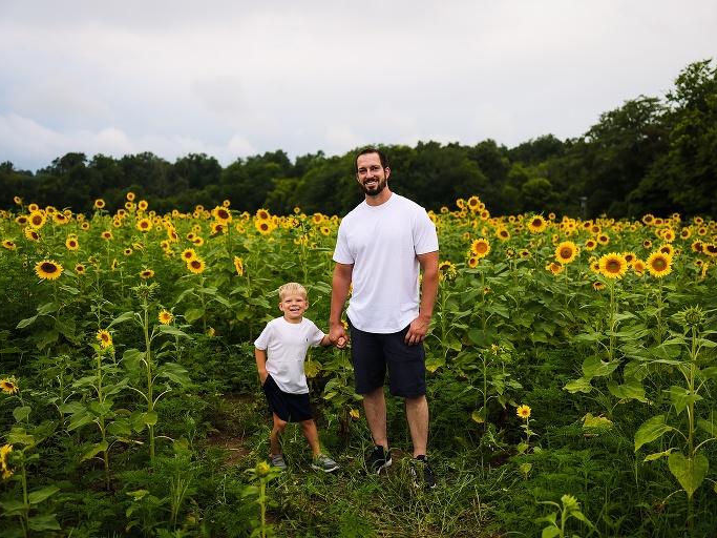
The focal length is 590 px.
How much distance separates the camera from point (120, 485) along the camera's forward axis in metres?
3.28

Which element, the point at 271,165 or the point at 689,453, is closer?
the point at 689,453

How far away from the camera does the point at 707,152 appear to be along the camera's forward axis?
2828cm

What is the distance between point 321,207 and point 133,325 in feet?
163

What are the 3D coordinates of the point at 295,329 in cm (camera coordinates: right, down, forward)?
(-37, 36, 352)

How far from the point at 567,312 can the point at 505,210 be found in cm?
4472

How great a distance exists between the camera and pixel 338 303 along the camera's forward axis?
3715mm

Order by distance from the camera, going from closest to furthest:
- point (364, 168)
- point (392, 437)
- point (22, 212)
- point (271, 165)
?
point (364, 168)
point (392, 437)
point (22, 212)
point (271, 165)

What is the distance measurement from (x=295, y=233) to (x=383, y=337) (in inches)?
112

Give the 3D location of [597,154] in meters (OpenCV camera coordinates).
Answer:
(16.94, -8.07, 41.59)

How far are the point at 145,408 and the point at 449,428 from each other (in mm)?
2023

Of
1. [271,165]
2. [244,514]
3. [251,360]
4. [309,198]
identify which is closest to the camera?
[244,514]

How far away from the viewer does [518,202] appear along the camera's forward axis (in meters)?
48.7

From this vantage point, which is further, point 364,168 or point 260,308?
point 260,308

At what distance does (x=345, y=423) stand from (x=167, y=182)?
6112cm

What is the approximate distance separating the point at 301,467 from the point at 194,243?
3.62 metres

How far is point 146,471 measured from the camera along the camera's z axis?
3.14 m

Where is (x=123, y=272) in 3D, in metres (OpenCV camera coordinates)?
(-2.20, 0.03, 5.56)

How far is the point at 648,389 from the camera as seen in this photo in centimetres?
423

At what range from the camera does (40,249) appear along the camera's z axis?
198 inches

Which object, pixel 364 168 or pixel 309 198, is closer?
pixel 364 168

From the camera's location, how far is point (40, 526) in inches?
99.8

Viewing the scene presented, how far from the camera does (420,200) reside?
51.4 meters
